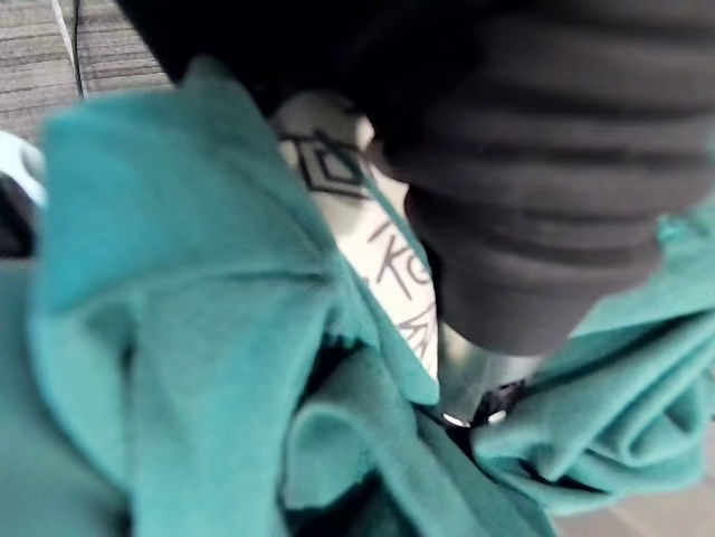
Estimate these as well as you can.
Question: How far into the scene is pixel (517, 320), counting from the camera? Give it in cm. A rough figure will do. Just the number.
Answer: 7

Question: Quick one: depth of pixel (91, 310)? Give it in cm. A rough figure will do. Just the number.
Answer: 5

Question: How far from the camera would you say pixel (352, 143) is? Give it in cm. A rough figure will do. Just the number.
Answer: 6

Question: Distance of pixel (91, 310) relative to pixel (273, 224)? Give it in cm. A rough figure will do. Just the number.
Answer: 3

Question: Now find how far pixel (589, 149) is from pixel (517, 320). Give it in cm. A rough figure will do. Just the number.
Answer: 5

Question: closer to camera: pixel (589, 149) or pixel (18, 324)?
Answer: pixel (18, 324)

